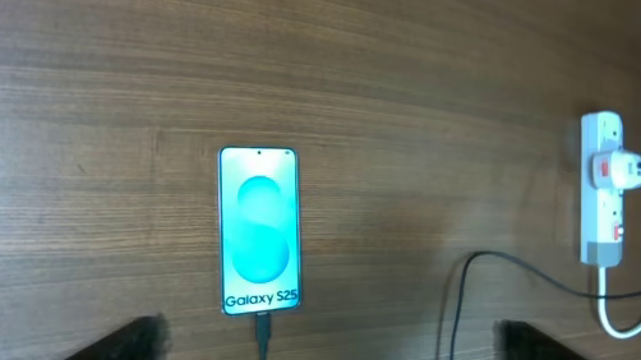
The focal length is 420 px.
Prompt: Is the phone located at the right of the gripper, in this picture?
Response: No.

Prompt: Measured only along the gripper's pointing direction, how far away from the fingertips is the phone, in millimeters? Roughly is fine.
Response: 255 millimetres.

